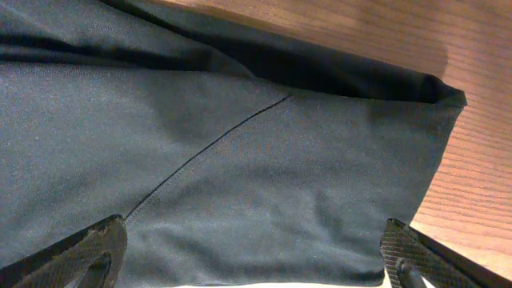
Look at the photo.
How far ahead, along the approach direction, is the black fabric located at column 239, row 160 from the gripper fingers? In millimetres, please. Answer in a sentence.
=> The axial distance from the jaws to the black fabric located at column 239, row 160 is 71 mm.
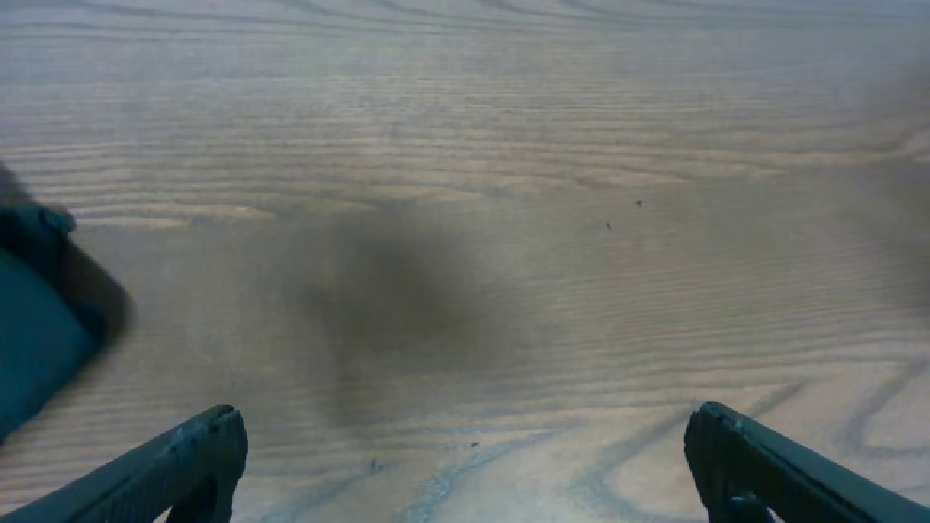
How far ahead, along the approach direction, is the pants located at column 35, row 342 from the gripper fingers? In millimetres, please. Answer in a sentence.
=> The axial distance from the jaws to the pants located at column 35, row 342 is 134 mm.
